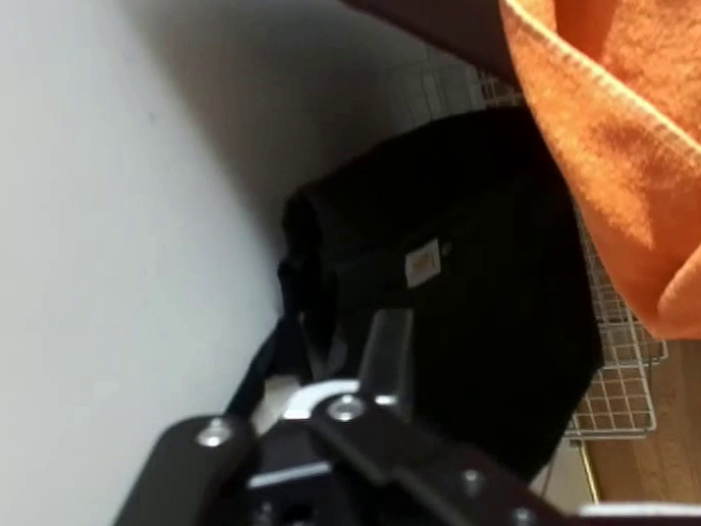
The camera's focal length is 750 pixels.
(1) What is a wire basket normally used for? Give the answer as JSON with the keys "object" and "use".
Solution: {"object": "wire basket", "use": "storing and holding things"}
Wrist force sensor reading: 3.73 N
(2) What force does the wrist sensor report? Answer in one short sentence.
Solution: The wrist sensor reports a force of 3.73 N.
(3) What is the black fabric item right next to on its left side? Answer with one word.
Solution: Wall
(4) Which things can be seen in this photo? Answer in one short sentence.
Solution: There is a black fabric item with a small label, an orange cloth, a wire basket, a white wall, a wooden floor and part of a gripper.
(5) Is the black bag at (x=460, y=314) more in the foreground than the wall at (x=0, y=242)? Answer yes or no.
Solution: no
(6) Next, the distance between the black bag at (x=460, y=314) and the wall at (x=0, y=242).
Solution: 43.0 cm
